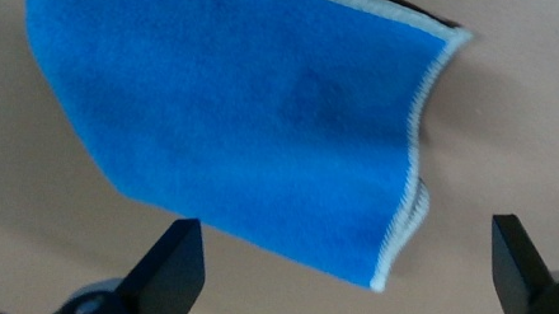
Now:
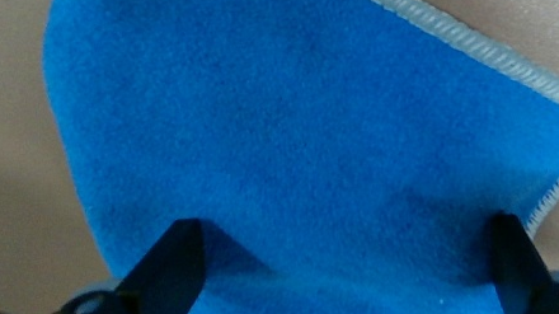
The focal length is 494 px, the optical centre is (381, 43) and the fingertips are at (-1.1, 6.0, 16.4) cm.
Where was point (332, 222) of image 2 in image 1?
[252, 124]
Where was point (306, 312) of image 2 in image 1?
[253, 191]
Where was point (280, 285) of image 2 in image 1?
[229, 175]
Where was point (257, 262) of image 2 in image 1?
[208, 162]
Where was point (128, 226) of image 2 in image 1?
[116, 150]
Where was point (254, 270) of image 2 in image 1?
[208, 167]
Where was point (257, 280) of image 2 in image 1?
[212, 174]
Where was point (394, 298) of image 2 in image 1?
[310, 170]
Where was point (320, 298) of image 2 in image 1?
[259, 179]
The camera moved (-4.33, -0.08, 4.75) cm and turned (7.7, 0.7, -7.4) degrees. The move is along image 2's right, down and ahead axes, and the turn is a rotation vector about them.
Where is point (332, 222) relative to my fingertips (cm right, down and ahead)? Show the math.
Same point in image 1: (252, 124)
Lens distortion: small
With the camera's turn undone = (252, 124) rotated by (-7.7, -0.7, 7.4) degrees = (228, 176)
Parallax in x = 228 − 332 = -104 px
Pixels from centre = 228 − 381 = -153 px
Depth = (focal length × move right − pixels from centre × move ahead) / parallax = (494 × (-4.33) − (-153) × 4.75) / (-104) = (-2139.02 − (-726.75)) / (-104) = -1412.27 / (-104) = 13.6 cm
Right of the camera = (x − centre x) × depth / focal length = (332 − 381) × 13.6 / 494 = -1.3 cm
Down from the camera = (y − centre y) × depth / focal length = (222 − 43) × 13.6 / 494 = 4.9 cm
From the fingertips = (right, down, depth) − fingertips = (-1.3, 4.9, 13.6) − (-1.1, 6.0, 16.4) = (-0.2, -1.1, -2.8) cm
Is that point where the fingertips would close? maybe
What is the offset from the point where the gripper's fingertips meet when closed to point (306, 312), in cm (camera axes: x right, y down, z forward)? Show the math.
Same point in image 1: (253, 191)
Lens distortion: small
With the camera's turn undone = (253, 191) rotated by (-7.7, -0.7, 7.4) degrees = (217, 248)
Parallax in x = 217 − 306 = -89 px
Pixels from centre = 217 − 381 = -164 px
Depth = (focal length × move right − pixels from centre × move ahead) / parallax = (494 × (-4.33) − (-164) × 4.75) / (-89) = (-2139.02 − (-779)) / (-89) = -1360.02 / (-89) = 15.3 cm
Right of the camera = (x − centre x) × depth / focal length = (306 − 381) × 15.3 / 494 = -2.3 cm
Down from the camera = (y − centre y) × depth / focal length = (312 − 43) × 15.3 / 494 = 8.3 cm
From the fingertips = (right, down, depth) − fingertips = (-2.3, 8.3, 15.3) − (-1.1, 6.0, 16.4) = (-1.2, 2.3, -1.1) cm
Is that point where the fingertips would close? no
